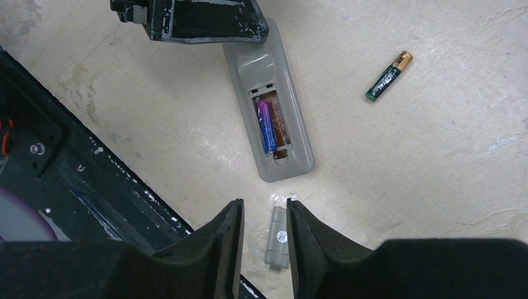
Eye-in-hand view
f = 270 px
**When the purple battery at (263, 105) is pulled away from the dark battery at (398, 65), which side of the purple battery at (263, 105) goes first, right or left?
a. right b. left**
b

**Would pushing the dark battery at (398, 65) toward the gripper mean moving it rightward in the camera's view?
a. no b. yes**
a

